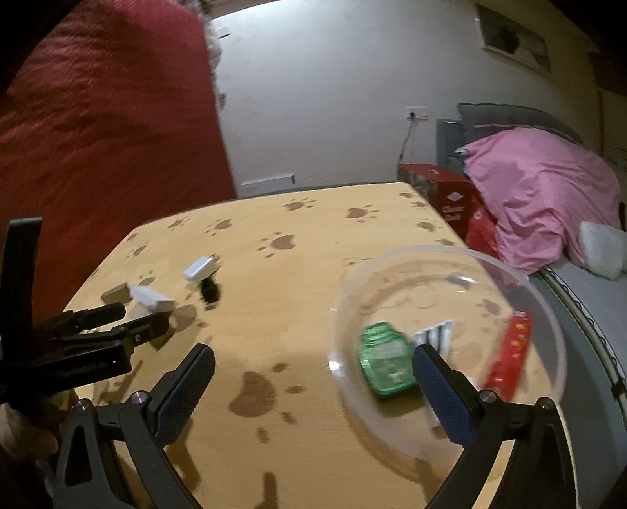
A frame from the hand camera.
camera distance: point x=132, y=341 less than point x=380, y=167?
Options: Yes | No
Yes
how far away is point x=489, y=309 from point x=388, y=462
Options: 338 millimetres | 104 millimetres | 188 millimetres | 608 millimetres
188 millimetres
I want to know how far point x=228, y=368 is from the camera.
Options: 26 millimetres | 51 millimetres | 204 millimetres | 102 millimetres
204 millimetres
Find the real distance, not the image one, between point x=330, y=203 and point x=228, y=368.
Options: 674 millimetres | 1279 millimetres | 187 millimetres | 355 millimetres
355 millimetres
